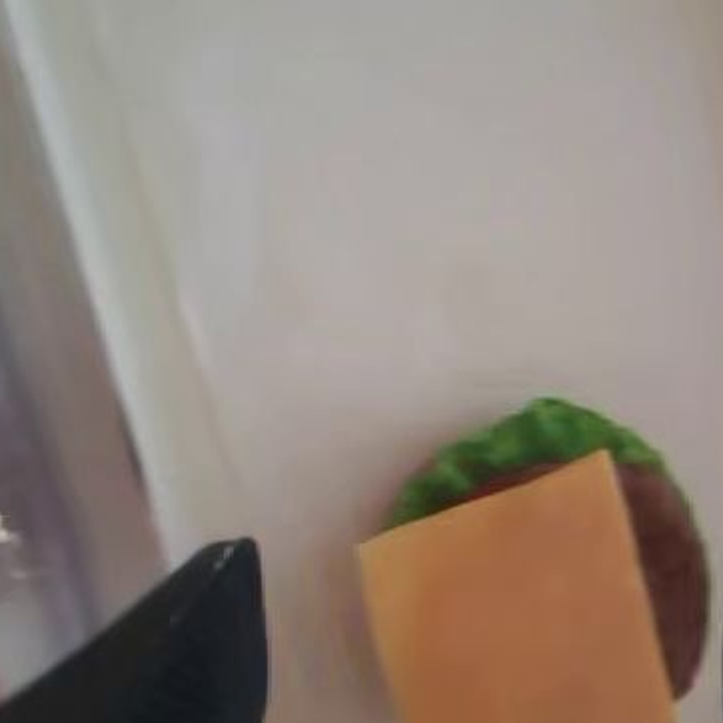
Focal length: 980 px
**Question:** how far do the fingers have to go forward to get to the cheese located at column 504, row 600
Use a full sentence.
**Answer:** Projected onto the approach axis, the distance from the fingertips to the cheese located at column 504, row 600 comes to 12.6 cm.

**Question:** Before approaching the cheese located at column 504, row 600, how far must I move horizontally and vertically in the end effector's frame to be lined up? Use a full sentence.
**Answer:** To center the cheese located at column 504, row 600 on the tool axis, the gripper moves 0.4 cm to the right and 9.2 cm down.

